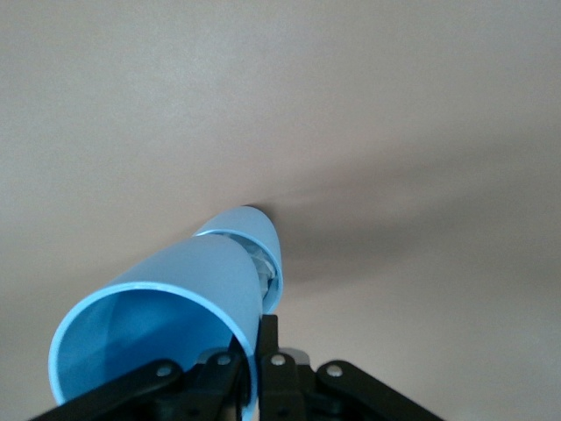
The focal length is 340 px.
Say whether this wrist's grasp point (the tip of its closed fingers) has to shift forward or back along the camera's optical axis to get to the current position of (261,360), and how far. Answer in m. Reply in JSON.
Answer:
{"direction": "back", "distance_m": 0.046}

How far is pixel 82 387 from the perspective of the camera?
0.130 m

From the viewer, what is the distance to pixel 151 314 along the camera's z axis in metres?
0.178

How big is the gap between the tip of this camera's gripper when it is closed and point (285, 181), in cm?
18.1

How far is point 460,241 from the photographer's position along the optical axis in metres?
0.333

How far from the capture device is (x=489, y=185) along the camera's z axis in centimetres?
31.6

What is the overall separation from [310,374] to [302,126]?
23.2 centimetres

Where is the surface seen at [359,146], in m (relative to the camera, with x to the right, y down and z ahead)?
(0.070, -0.059, 0.310)

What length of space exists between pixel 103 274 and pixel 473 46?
0.411m

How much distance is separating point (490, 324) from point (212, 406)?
36.7 centimetres

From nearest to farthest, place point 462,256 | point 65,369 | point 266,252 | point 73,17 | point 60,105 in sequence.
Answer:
point 65,369, point 266,252, point 73,17, point 60,105, point 462,256

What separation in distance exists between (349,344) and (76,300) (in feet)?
0.988

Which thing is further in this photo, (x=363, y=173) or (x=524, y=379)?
(x=524, y=379)

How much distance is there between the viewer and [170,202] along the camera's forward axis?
33.0 centimetres

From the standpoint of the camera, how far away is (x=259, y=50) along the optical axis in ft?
0.947

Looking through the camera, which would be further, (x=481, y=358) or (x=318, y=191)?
(x=481, y=358)

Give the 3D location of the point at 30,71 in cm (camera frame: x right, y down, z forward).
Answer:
(-22.5, -12.5, 29.9)

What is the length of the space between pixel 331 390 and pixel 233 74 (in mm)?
266

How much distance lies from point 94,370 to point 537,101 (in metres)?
0.374

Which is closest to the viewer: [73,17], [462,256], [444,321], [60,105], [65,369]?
[65,369]

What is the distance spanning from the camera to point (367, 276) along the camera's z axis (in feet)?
1.137

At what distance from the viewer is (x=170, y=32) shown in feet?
0.940

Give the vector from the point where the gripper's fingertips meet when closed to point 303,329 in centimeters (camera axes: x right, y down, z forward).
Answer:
(3.4, 6.7, 20.3)

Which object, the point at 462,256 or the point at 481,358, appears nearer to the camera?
the point at 462,256

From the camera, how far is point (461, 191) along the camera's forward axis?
0.318 meters

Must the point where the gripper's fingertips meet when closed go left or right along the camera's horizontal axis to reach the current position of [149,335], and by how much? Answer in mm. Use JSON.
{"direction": "left", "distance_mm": 57}

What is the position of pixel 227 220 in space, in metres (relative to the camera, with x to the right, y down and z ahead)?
(-0.043, 0.007, 0.263)
